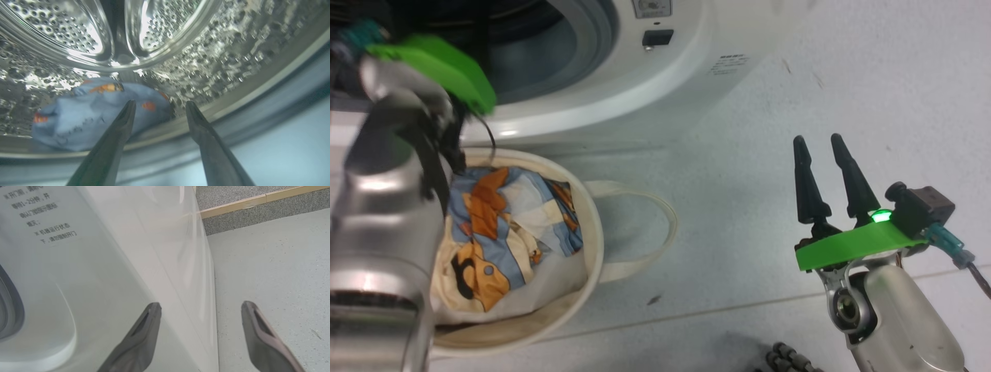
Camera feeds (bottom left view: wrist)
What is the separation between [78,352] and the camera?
0.893 feet

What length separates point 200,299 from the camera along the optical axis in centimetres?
36.8

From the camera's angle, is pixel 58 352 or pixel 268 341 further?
pixel 58 352

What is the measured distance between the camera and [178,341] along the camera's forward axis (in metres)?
0.232

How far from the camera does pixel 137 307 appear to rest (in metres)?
0.193

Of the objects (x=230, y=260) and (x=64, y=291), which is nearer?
(x=64, y=291)

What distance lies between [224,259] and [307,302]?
28.9cm

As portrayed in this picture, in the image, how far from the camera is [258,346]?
0.080 metres

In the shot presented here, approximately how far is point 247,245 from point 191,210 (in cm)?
32.6

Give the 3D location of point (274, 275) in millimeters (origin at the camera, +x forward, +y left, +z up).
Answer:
(543, -308, 9)

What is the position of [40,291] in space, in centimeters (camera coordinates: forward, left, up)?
(22.3, 12.1, -1.2)

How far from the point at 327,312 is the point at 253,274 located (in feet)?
0.709

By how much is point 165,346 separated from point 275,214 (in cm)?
67.2

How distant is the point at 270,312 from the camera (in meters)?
0.477

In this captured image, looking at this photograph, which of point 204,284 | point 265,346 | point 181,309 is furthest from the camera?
point 204,284

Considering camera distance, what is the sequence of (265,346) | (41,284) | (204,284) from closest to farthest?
(265,346) < (41,284) < (204,284)

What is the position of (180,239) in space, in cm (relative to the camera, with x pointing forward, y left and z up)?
(30.3, -2.3, 5.8)

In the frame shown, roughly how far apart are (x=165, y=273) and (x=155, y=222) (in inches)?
2.13

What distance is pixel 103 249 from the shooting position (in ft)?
0.491

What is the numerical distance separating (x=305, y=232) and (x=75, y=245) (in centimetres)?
70.1

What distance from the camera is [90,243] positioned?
0.148 m

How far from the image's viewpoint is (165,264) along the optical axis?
227 millimetres
